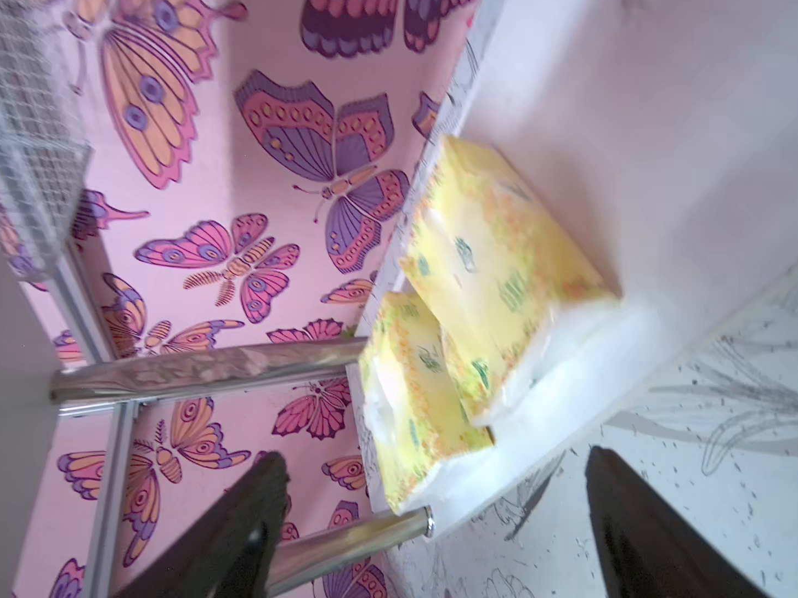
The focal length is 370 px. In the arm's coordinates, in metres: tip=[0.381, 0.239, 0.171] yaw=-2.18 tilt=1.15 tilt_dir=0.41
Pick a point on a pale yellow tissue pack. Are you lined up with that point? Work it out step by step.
Pale yellow tissue pack: at (513, 290)
Spot straight below the gripper: (754, 387)
Offset right in the picture ~ -0.050 m
Offset up in the picture ~ 0.042 m
Picture right, in the arm's axes = (cos(yaw), sin(yaw)) = (cos(-2.18), sin(-2.18)) = (-0.572, -0.820)
Picture up, in the arm's axes = (-sin(yaw), cos(yaw)) = (0.820, -0.572)
Move = offset right * picture right + offset up * picture up = -0.050 * (-0.572, -0.820) + 0.042 * (0.820, -0.572) = (0.063, 0.017) m
Target = tip + move = (0.381, 0.239) + (0.063, 0.017) = (0.444, 0.256) m
Length of the move = sqrt(0.063**2 + 0.017**2) = 0.065 m
Lined up (within 0.02 m)? 0.065 >= 0.02, so no
